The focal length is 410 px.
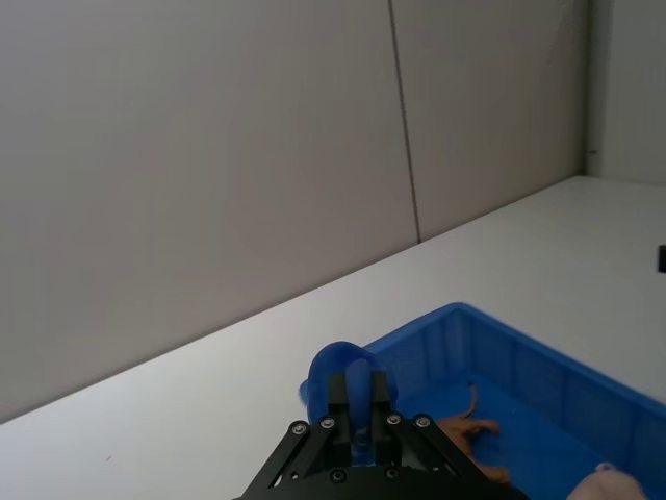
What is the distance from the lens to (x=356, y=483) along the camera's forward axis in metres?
0.12

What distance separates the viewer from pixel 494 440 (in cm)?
31.6

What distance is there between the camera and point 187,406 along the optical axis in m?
0.41

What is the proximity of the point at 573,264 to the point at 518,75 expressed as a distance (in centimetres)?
34.5

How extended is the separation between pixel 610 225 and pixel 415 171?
30.8 centimetres

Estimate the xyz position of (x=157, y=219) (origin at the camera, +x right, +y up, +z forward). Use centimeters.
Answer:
(-20.5, 2.8, 47.4)

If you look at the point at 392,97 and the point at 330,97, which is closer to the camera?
the point at 330,97

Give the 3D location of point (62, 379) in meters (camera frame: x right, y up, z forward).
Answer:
(-0.310, -0.155, 0.463)

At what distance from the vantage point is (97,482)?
1.122ft

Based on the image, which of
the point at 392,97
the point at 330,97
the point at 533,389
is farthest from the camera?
the point at 392,97

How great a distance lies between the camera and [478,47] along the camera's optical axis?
63.5 cm

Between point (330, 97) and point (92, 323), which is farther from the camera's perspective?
point (330, 97)

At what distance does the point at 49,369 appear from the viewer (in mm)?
453

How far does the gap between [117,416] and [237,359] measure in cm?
13.0

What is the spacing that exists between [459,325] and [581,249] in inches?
12.26

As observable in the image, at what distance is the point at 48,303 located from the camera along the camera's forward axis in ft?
1.44

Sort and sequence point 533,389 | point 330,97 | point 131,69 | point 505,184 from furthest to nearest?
point 505,184 > point 330,97 > point 131,69 > point 533,389

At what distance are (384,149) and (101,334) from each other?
17.42 inches

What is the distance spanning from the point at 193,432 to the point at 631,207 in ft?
2.37

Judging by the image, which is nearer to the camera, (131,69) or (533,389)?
(533,389)

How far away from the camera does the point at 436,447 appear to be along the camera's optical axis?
0.439 ft

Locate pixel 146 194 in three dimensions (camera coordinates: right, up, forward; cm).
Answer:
(-21.4, 5.6, 46.3)

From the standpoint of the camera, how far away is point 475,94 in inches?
25.92
